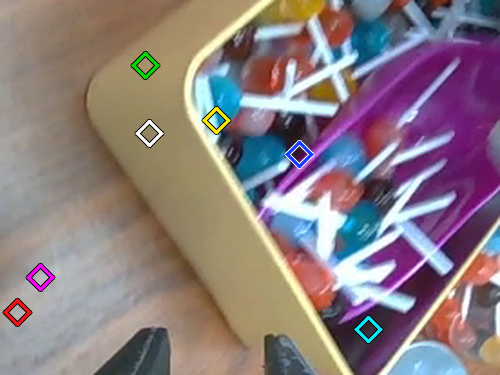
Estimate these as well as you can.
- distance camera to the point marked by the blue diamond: 227 mm
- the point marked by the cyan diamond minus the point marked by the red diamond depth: 37 mm
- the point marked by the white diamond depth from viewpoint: 180 mm
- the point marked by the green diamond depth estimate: 181 mm
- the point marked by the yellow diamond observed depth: 214 mm
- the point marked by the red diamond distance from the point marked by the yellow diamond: 79 mm
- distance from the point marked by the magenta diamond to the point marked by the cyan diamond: 104 mm
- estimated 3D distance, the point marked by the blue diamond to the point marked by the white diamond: 62 mm
